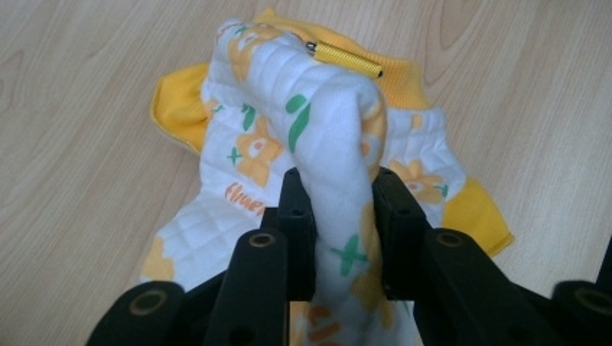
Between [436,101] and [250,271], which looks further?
[436,101]

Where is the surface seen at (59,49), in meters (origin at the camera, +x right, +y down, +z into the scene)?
(-0.176, -0.089, 0.222)

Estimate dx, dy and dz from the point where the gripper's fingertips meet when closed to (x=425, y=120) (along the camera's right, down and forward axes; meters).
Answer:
(0.048, -0.033, 0.038)

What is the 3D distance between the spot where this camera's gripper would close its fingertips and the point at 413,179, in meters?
0.056

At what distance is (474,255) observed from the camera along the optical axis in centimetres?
6.7

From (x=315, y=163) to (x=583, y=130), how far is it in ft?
0.689

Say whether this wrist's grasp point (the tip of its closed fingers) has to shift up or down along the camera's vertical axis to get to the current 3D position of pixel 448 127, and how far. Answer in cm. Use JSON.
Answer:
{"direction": "up", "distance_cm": 3.7}

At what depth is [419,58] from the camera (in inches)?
8.18

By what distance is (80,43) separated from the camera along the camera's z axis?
0.222 metres

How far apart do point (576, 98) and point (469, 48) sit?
7.4cm

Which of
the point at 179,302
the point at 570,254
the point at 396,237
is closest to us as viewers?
the point at 179,302

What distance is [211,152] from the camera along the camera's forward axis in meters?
0.152

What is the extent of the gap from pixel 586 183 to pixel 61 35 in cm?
36.8

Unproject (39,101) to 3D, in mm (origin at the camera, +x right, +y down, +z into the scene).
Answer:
(-187, -50, 218)

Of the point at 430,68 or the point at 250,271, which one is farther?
the point at 430,68

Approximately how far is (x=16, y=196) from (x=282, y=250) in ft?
0.777

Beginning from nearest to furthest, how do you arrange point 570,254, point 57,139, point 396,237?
point 396,237 < point 570,254 < point 57,139

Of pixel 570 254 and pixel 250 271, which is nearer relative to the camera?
pixel 250 271

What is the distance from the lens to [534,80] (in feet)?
0.665

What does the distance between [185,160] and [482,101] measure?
0.651 feet

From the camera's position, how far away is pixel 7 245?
0.675 feet

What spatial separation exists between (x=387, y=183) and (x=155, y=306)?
0.220 ft

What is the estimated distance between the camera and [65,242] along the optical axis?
0.669 ft

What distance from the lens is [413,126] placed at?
0.150 m

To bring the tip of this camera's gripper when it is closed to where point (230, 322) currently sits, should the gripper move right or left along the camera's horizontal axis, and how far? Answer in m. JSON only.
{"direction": "left", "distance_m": 0.022}

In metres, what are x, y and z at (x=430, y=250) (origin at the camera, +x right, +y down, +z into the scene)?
(0.027, 0.017, 0.069)

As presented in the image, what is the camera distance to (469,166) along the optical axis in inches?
7.81
